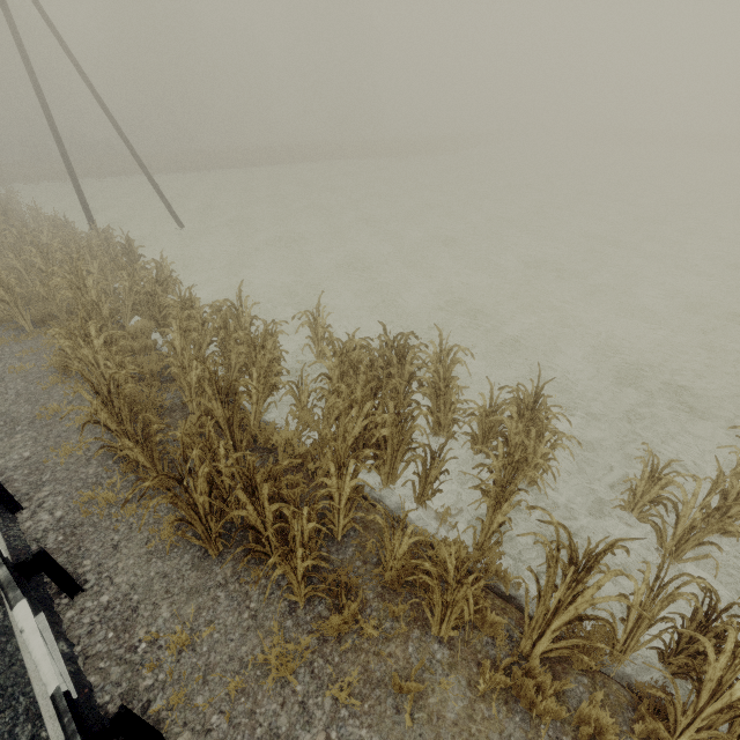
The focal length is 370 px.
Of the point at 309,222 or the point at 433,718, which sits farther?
the point at 309,222

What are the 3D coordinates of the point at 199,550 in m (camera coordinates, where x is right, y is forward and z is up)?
(-2.23, 4.83, -2.36)

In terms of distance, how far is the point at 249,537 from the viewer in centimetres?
456

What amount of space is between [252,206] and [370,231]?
10640 millimetres

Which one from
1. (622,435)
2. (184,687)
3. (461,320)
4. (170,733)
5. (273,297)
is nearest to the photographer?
(170,733)

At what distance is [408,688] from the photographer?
3504 millimetres

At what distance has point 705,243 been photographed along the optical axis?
17.2 meters

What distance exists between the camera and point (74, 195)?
31.1 m

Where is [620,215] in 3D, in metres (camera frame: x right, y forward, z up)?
(14.73, 21.77, 9.08)

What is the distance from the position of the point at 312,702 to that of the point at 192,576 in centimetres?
203

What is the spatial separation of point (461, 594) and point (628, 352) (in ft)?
29.1

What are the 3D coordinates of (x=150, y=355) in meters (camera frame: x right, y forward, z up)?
(-4.83, 8.15, 0.32)

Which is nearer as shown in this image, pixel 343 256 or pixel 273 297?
pixel 273 297

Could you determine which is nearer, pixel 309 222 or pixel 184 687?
pixel 184 687

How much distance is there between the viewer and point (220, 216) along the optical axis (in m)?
23.3

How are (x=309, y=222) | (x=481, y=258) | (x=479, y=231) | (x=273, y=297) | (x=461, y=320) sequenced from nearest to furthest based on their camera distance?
(x=461, y=320) → (x=273, y=297) → (x=481, y=258) → (x=479, y=231) → (x=309, y=222)

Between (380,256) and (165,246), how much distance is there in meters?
10.7

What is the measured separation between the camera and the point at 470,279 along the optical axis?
1408 cm

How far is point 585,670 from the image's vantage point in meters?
3.86

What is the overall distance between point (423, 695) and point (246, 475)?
2.74 metres
